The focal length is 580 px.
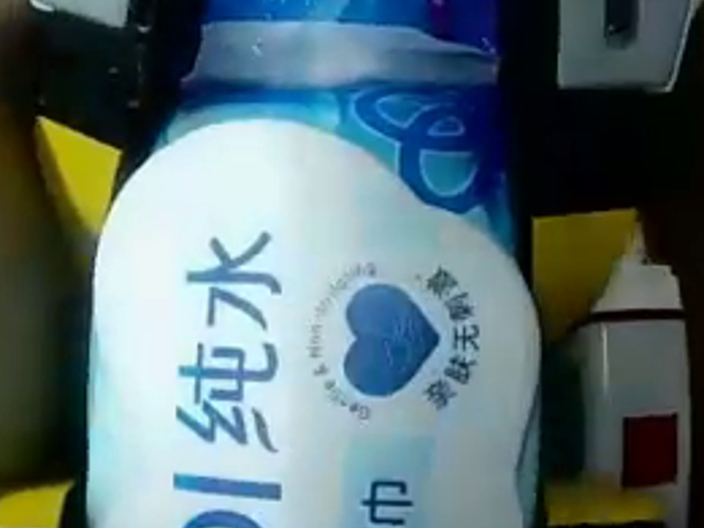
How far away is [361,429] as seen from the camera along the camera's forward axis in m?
0.081

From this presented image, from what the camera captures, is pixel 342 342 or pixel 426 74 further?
pixel 426 74

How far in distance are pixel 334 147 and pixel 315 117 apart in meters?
0.016

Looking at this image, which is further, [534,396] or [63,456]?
[63,456]

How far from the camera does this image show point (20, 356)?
94mm

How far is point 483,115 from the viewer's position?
109mm

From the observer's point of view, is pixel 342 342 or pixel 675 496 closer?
pixel 342 342

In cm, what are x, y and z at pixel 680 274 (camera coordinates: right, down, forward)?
(8.2, 0.4, 12.6)

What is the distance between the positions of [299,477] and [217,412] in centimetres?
1.5

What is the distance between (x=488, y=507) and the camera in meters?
0.079

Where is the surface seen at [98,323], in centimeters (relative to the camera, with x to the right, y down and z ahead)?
(-4.2, 1.0, 9.0)

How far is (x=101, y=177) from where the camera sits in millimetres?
101

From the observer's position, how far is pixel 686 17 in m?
0.073

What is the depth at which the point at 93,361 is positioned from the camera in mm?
90

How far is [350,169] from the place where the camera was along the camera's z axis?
0.298ft

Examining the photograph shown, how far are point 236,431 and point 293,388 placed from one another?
0.035 feet

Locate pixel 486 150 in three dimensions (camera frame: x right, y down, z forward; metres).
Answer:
(0.025, -0.021, 0.103)

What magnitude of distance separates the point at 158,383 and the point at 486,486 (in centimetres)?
5.2

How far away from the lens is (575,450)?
4.30 inches

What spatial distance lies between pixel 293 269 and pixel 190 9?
50 millimetres

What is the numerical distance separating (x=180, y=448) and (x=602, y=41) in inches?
3.50
